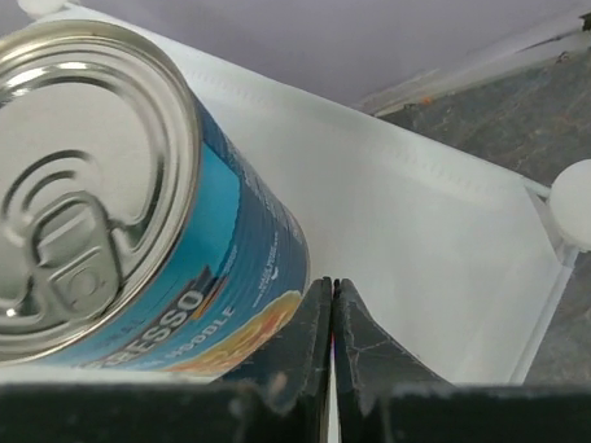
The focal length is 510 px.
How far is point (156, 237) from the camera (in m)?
0.109
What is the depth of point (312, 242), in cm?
21.4
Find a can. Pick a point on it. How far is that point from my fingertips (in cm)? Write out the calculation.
Where the fingertips would meet: pixel (331, 296), depth ≈ 14.9 cm
Can: pixel (103, 233), depth ≈ 11.1 cm
Ahead = object depth - fingertip depth = 11.1 - 14.9 = -3.8 cm
Right of the fingertips ≈ -5.0 cm
Down from the fingertips ≈ -1.8 cm
Straight-line distance = √(ahead² + right² + down²) = √((-3.8)² + (-5.0)² + (-1.8)²) = 6.5 cm
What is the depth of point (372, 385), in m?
0.076
